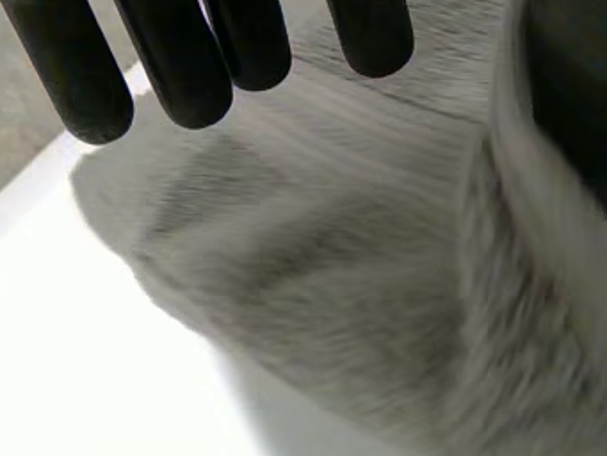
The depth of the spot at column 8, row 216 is 55 cm.
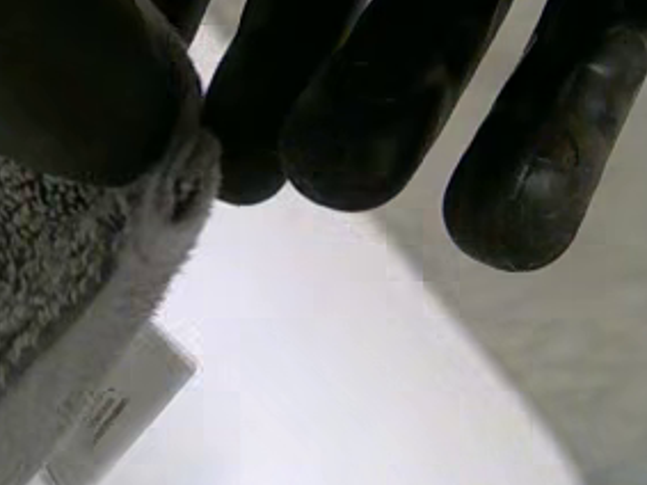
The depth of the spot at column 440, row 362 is 68 cm.
